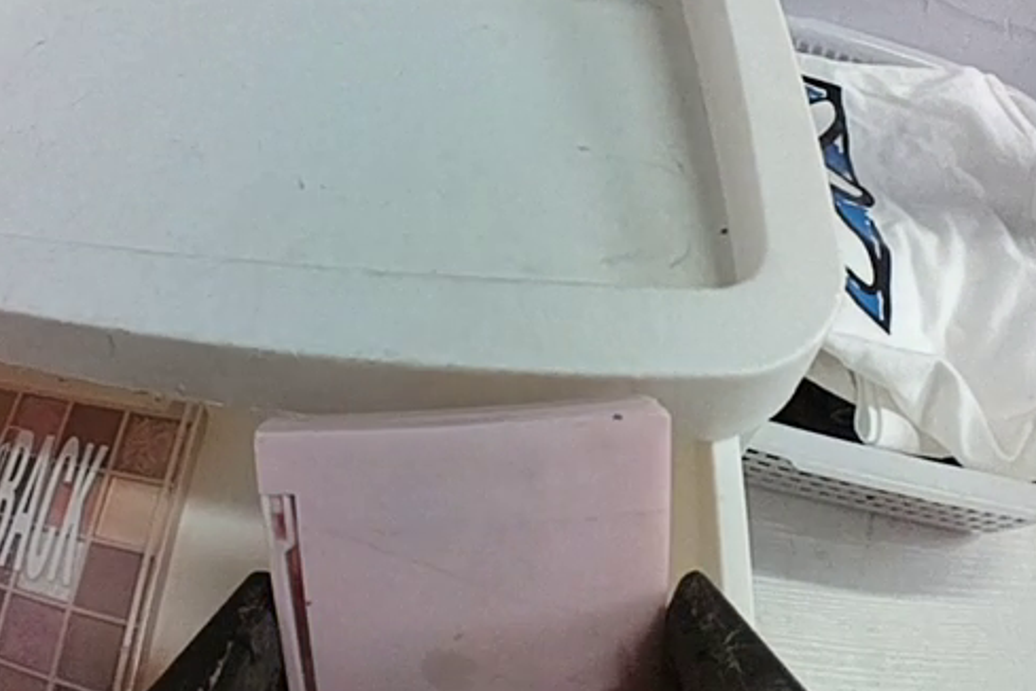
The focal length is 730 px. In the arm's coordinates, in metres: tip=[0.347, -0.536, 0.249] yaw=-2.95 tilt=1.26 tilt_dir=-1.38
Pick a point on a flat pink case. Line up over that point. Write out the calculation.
Flat pink case: at (462, 539)
Spot straight below the gripper: (479, 614)
Offset right in the picture ≈ -0.002 m
Offset up in the picture ≈ 0.001 m
Picture right, in the arm's axes = (cos(yaw), sin(yaw)) = (cos(-2.95), sin(-2.95)) = (-0.982, -0.190)
Picture up, in the arm's axes = (-sin(yaw), cos(yaw)) = (0.190, -0.982)
Move = offset right · picture right + offset up · picture up = -0.002 · (-0.982, -0.190) + 0.001 · (0.190, -0.982) = (0.002, -0.001) m
New position = tip + move = (0.347, -0.536) + (0.002, -0.001) = (0.349, -0.537) m
Length of the move = √(0.002² + (-0.001)²) = 0.002 m
Lined up before moving (within 0.02 m)? 0.002 < 0.02, so yes
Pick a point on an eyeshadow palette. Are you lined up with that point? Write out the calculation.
Eyeshadow palette: at (18, 560)
Spot straight below the gripper: (479, 614)
Offset right in the picture ≈ -0.117 m
Offset up in the picture ≈ 0.019 m
Picture right, in the arm's axes = (cos(yaw), sin(yaw)) = (cos(-2.95), sin(-2.95)) = (-0.982, -0.190)
Picture up, in the arm's axes = (-sin(yaw), cos(yaw)) = (0.190, -0.982)
Move = offset right · picture right + offset up · picture up = -0.117 · (-0.982, -0.190) + 0.019 · (0.190, -0.982) = (0.119, 0.004) m
New position = tip + move = (0.347, -0.536) + (0.119, 0.004) = (0.466, -0.532) m
Length of the move = √(0.119² + 0.004²) = 0.119 m
Lined up (within 0.02 m)? 0.119 ≥ 0.02, so no
